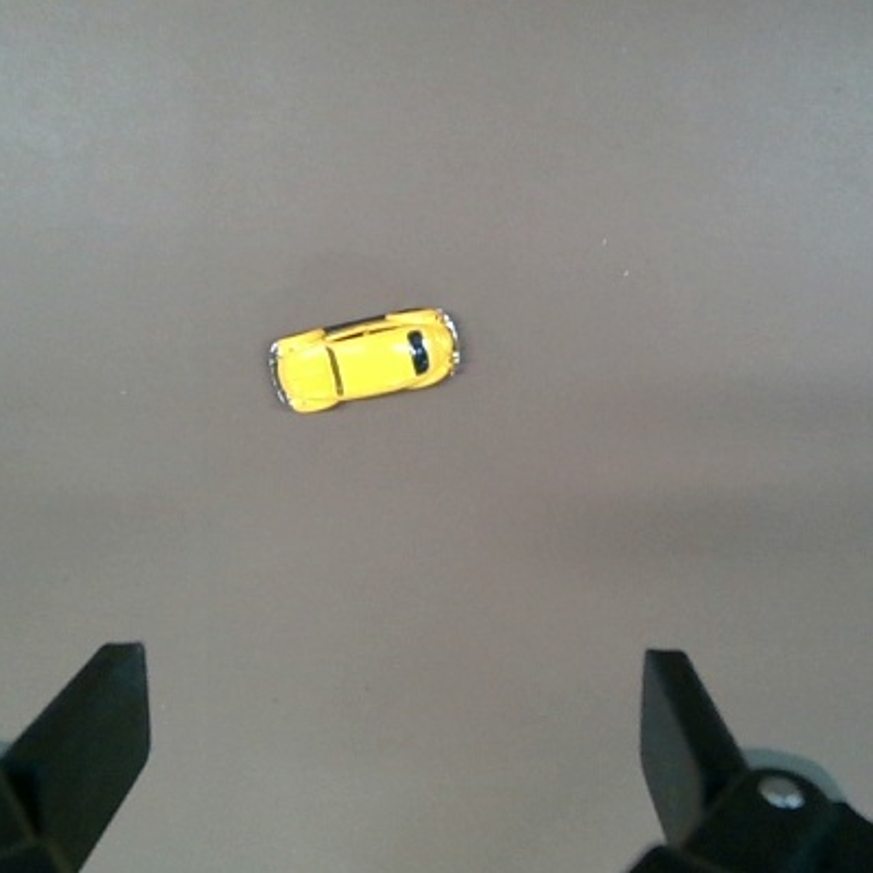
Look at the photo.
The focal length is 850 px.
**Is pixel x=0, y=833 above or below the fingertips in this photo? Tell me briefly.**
Pixel x=0, y=833 appears below the fingertips in the photo.

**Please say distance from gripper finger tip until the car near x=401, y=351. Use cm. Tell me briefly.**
The distance from the fingertips to the car near x=401, y=351 is 32.6 cm.

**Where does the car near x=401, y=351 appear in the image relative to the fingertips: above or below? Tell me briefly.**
The car near x=401, y=351 appears above the fingertips in the image.

